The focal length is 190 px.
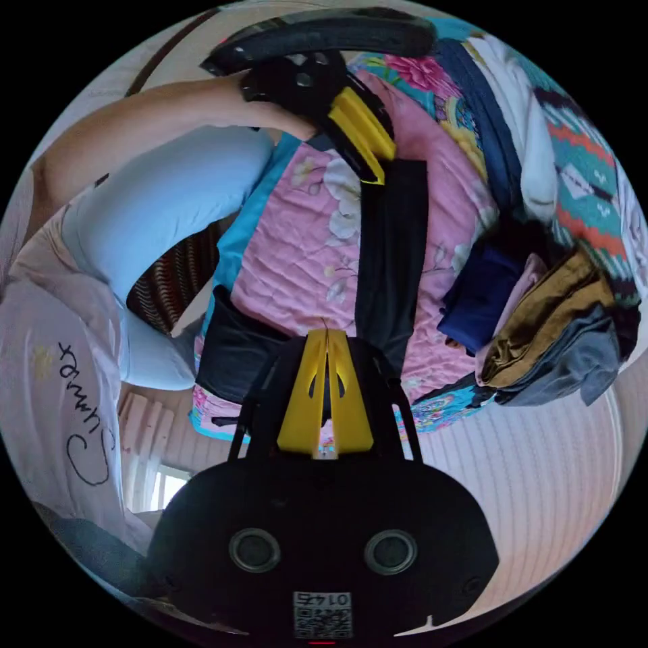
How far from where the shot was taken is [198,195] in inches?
7.53

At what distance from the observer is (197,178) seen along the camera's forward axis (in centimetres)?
16.9

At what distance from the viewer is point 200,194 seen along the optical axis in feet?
0.632

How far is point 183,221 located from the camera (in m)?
0.214
